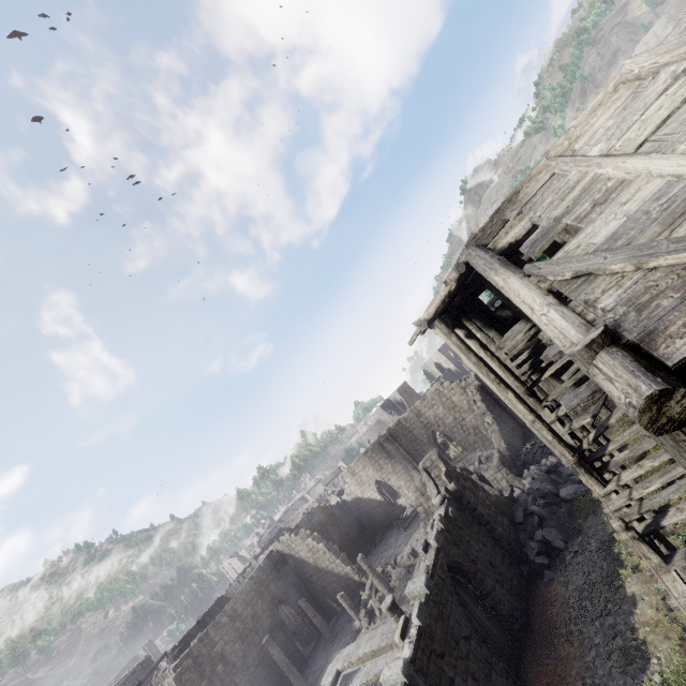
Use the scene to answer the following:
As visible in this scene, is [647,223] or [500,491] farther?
[500,491]

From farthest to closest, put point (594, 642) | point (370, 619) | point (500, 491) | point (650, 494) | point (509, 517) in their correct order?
point (370, 619) → point (500, 491) → point (509, 517) → point (650, 494) → point (594, 642)

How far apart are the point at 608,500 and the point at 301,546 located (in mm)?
24508

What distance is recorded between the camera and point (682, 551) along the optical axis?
7.31 metres

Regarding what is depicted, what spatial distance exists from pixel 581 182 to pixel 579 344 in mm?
4076

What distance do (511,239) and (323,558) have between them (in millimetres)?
26054

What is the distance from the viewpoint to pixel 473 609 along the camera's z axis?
1132 cm

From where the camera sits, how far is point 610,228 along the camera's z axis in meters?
5.38

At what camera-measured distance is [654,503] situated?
7.87 metres

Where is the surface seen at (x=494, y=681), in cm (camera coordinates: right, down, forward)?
(421, 940, 953)

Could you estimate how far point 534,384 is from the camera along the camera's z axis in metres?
11.6

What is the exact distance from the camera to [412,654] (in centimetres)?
850

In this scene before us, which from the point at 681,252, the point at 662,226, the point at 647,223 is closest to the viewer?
the point at 681,252

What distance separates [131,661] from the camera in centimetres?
6378

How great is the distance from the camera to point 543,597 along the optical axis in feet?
40.3

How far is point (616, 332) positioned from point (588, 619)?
10880 millimetres

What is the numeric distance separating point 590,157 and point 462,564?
12.6 meters

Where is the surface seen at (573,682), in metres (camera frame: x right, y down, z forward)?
(6.13, 9.01, 9.11)

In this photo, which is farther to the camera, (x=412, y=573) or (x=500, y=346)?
(x=412, y=573)

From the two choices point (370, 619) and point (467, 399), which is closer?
point (370, 619)

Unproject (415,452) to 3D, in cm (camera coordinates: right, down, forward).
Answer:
(679, 1031, 3219)

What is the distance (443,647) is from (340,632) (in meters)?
19.2

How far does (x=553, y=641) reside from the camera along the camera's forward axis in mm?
10539
